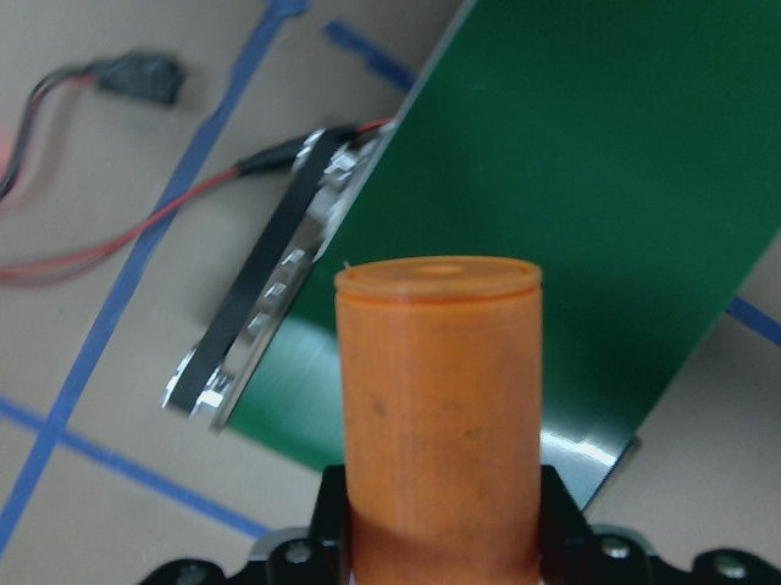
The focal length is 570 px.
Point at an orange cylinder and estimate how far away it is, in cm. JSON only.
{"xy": [441, 334], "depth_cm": 11.7}
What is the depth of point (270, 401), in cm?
22.2
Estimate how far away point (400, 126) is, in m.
0.20
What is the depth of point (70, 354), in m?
0.29
